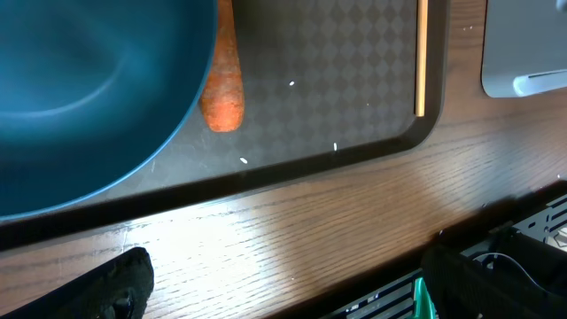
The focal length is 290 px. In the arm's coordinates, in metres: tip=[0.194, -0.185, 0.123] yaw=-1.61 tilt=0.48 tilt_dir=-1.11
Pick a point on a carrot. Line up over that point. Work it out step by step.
Carrot: pixel (223, 93)
Spot straight below the gripper: (209, 168)
Gap right in the picture ≈ 0.006 m
Gap up in the picture ≈ 0.054 m
Picture right, in the arm's axes = (cos(yaw), sin(yaw)) = (cos(-1.61), sin(-1.61)) = (-0.039, -0.999)
Picture up, in the arm's axes = (-sin(yaw), cos(yaw)) = (0.999, -0.039)
Move = gap right × picture right + gap up × picture up = 0.006 × (-0.039, -0.999) + 0.054 × (0.999, -0.039) = (0.054, -0.008) m
Target = tip + move = (0.194, -0.185) + (0.054, -0.008) = (0.248, -0.193) m
Distance to move = √(0.054² + (-0.008)²) = 0.055 m
Lined up already (within 0.02 m)? 0.055 ≥ 0.02, so no
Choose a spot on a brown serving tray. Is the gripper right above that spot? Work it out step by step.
Brown serving tray: pixel (331, 52)
Spot straight below the gripper: (209, 168)
Gap right in the picture ≈ 0.100 m
Gap up in the picture ≈ 0.087 m
Picture right, in the arm's axes = (cos(yaw), sin(yaw)) = (cos(-1.61), sin(-1.61)) = (-0.039, -0.999)
Picture up, in the arm's axes = (-sin(yaw), cos(yaw)) = (0.999, -0.039)
Move = gap right × picture right + gap up × picture up = 0.100 × (-0.039, -0.999) + 0.087 × (0.999, -0.039) = (0.083, -0.103) m
Target = tip + move = (0.194, -0.185) + (0.083, -0.103) = (0.277, -0.288) m
Distance to move = √(0.083² + (-0.103)²) = 0.132 m
Lined up (within 0.02 m)? 0.132 ≥ 0.02, so no
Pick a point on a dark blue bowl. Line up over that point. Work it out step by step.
Dark blue bowl: pixel (104, 58)
Spot straight below the gripper: (209, 168)
Gap right in the picture ≈ -0.059 m
Gap up in the picture ≈ 0.074 m
Picture right, in the arm's axes = (cos(yaw), sin(yaw)) = (cos(-1.61), sin(-1.61)) = (-0.039, -0.999)
Picture up, in the arm's axes = (-sin(yaw), cos(yaw)) = (0.999, -0.039)
Move = gap right × picture right + gap up × picture up = -0.059 × (-0.039, -0.999) + 0.074 × (0.999, -0.039) = (0.076, 0.056) m
Target = tip + move = (0.194, -0.185) + (0.076, 0.056) = (0.270, -0.129) m
Distance to move = √(0.076² + 0.056²) = 0.094 m
Lined up already (within 0.02 m)? 0.094 ≥ 0.02, so no
